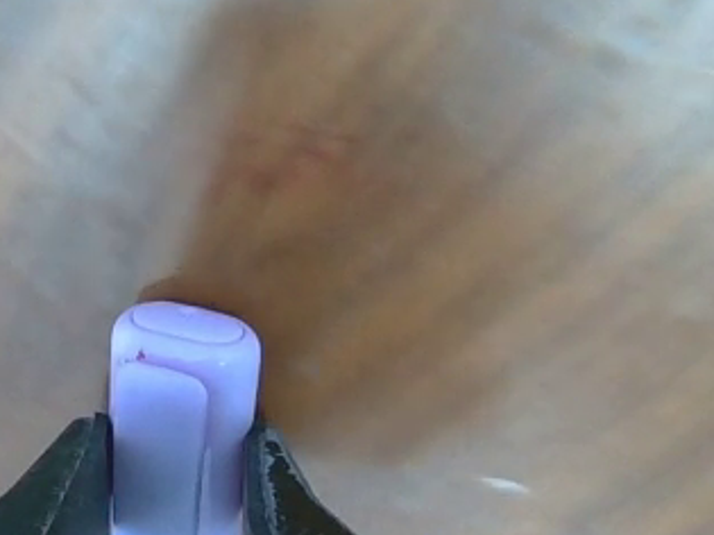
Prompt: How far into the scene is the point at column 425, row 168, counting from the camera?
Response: Around 131 mm

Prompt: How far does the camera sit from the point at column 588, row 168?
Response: Around 131 mm

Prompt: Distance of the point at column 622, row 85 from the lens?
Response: Around 126 mm

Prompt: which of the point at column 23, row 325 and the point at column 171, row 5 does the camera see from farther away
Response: The point at column 23, row 325

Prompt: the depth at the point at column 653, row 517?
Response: Around 153 mm

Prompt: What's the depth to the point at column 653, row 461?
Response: Around 149 mm

